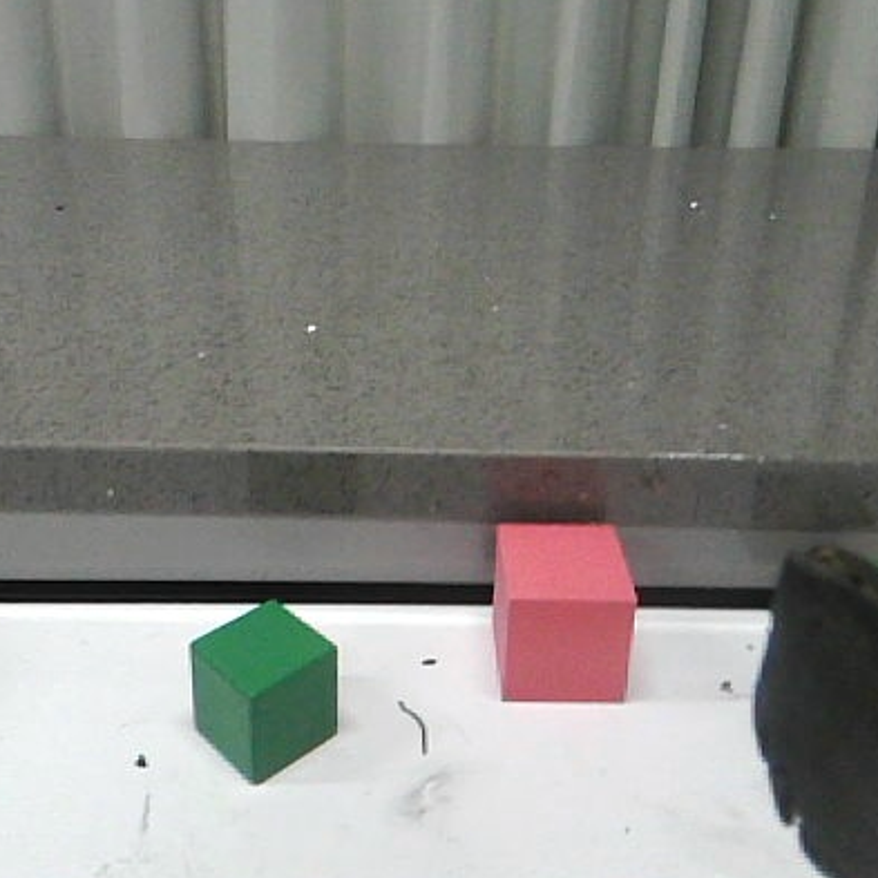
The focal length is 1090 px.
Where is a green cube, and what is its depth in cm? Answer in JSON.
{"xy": [266, 671], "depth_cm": 47.0}
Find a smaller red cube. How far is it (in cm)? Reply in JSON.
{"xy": [564, 586], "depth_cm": 50.7}
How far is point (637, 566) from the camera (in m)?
0.583
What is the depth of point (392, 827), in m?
0.457
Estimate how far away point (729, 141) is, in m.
1.124
